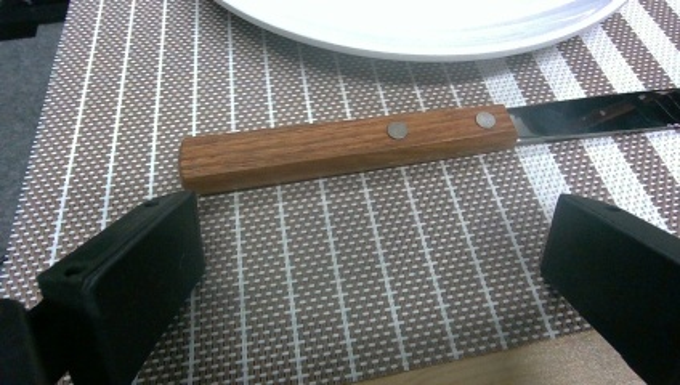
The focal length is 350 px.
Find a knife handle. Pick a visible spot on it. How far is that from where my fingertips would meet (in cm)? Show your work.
Where the fingertips would meet: pixel (369, 215), depth ≈ 11.4 cm
Knife handle: pixel (345, 145), depth ≈ 10.0 cm
Forward = object depth - fingertip depth = 10.0 - 11.4 = -1.4 cm
Right of the fingertips ≈ -0.8 cm
Down from the fingertips ≈ -2.1 cm
Straight-line distance = sqrt(forward^2 + right^2 + down^2) = sqrt((-1.4)^2 + (-0.8)^2 + (-2.1)^2) = 2.6 cm
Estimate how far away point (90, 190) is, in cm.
10.5
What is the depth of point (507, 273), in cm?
9.5
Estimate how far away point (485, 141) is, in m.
0.105
